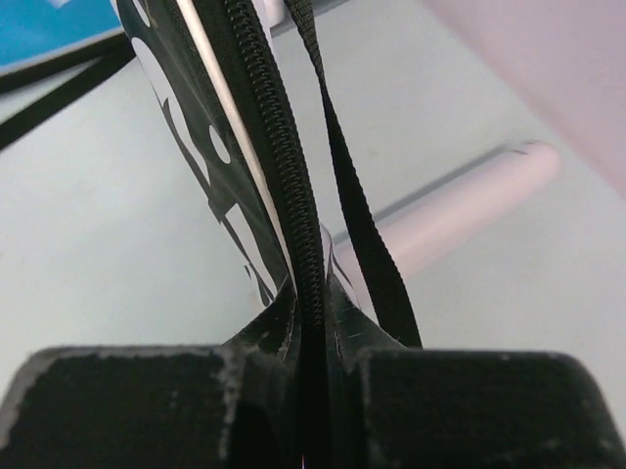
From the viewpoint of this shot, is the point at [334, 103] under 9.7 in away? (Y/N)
N.
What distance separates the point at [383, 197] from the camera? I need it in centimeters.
Roughly 45.2 cm.
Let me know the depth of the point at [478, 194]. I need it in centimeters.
Roughly 42.0 cm.
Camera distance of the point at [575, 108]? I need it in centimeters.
Roughly 55.1 cm.
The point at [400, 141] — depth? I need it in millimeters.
Roughly 491 mm.
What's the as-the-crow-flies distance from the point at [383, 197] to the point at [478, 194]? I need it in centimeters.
Roughly 10.4 cm.
